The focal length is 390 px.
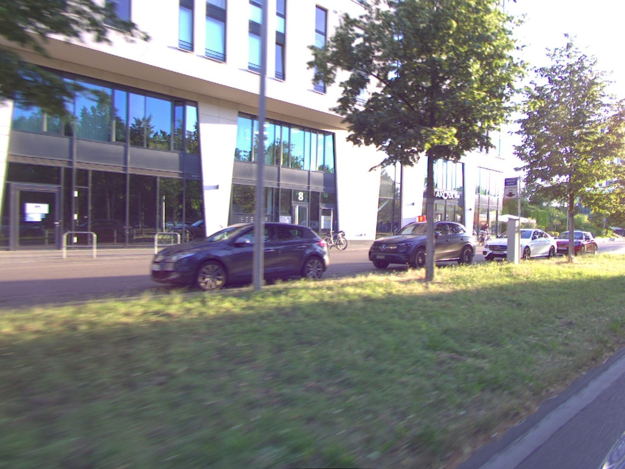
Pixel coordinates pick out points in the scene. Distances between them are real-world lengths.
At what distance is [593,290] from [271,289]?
22.3 feet

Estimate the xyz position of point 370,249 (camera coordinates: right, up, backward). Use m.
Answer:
(1.98, -0.48, -13.00)

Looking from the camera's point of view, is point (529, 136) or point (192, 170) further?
point (192, 170)

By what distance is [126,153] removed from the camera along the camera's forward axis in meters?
17.4

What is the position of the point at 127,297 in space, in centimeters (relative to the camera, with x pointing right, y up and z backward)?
(-303, -100, -656)

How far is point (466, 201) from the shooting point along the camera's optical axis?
34147mm

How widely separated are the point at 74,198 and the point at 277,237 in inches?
455

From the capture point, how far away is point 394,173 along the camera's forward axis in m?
28.2

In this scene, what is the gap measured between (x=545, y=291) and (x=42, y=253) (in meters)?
15.8

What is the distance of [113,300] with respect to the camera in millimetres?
6036

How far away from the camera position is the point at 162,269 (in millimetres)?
7873

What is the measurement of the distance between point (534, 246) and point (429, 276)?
10196mm

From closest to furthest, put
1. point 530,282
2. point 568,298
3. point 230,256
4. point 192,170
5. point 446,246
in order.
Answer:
point 568,298 → point 230,256 → point 530,282 → point 446,246 → point 192,170

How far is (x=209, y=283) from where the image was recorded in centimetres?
865

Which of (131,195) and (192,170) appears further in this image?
(192,170)

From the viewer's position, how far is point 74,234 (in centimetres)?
1635

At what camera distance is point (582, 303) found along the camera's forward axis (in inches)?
272

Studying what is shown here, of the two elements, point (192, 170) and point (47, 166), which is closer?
point (47, 166)

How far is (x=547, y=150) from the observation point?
1687cm

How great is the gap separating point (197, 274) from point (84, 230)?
37.1 ft

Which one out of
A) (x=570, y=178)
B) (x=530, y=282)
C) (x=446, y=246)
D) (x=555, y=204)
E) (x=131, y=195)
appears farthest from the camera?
(x=555, y=204)

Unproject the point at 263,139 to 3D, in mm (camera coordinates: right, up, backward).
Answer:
(-894, 1675, -7178)

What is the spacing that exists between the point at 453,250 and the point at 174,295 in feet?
32.8
